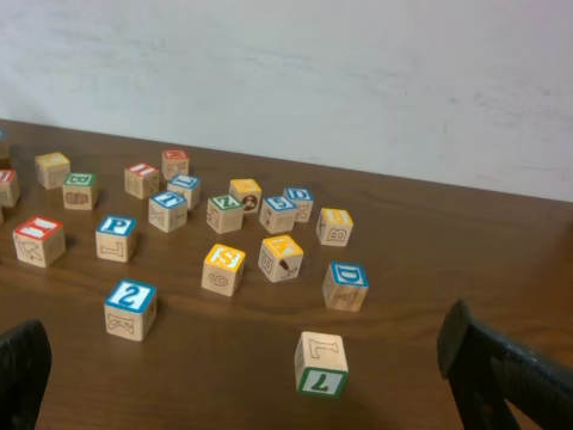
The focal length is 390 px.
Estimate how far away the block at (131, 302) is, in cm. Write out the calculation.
True size ~ 4.1 cm
Opposite edges: (122, 336), (137, 282)
Apparent size = sqrt((137 - 122)**2 + (336 - 282)**2) = 56 px
Distance from the camera = focal length * true size / apparent size = 390 * 4.1 / 56 = 28.6 cm
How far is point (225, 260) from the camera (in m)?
0.333
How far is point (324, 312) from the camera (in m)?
0.344
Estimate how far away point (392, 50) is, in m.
0.532
